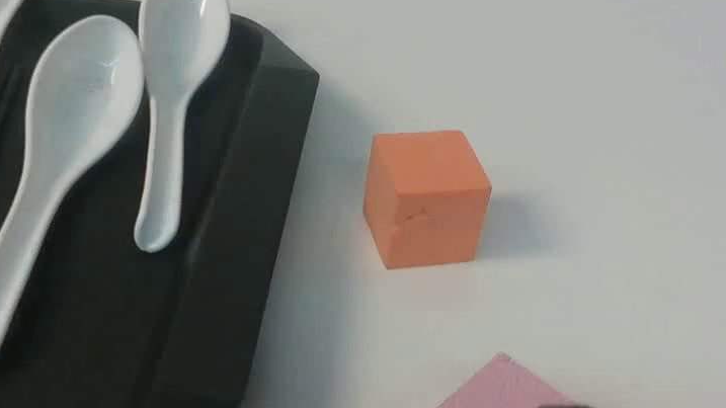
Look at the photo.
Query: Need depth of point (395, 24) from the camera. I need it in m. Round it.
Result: 0.47 m
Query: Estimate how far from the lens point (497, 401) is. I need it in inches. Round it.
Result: 10 in
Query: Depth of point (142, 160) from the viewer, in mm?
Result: 353 mm
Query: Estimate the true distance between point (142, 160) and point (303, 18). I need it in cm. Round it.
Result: 14 cm
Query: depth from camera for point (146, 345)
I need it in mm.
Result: 281 mm
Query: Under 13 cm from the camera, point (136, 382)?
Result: no
